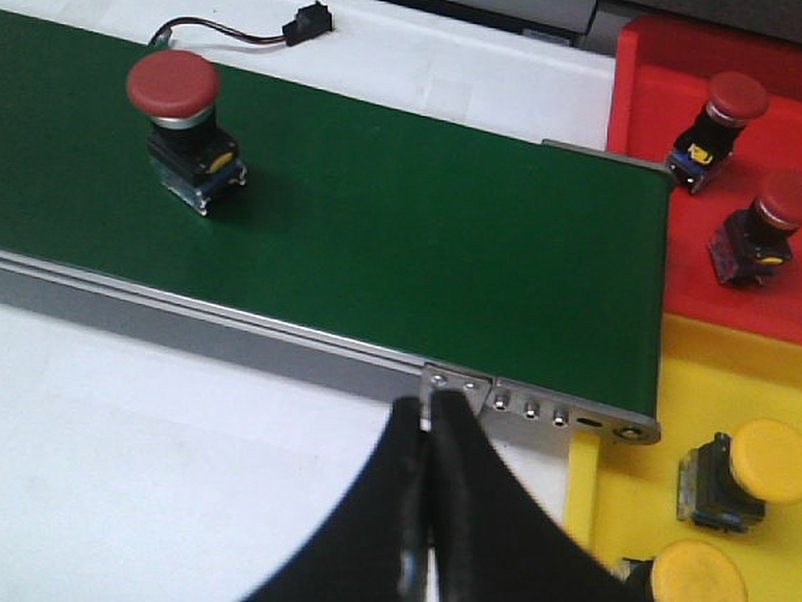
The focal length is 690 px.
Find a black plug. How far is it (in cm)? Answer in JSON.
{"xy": [312, 21], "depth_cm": 52.1}
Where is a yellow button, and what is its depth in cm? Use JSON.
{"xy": [771, 458], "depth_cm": 30.7}
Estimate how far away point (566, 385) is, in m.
0.33
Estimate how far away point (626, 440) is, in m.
0.33
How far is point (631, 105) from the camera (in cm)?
51.8
